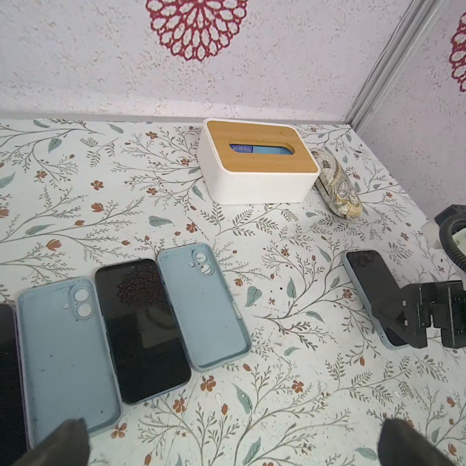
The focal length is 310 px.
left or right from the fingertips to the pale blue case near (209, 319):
left
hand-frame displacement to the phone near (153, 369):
left by 8.6 cm; down by 15.1 cm; forward by 17.3 cm
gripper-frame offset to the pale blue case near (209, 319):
left by 3.5 cm; down by 14.0 cm; forward by 23.7 cm
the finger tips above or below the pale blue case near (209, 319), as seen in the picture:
below
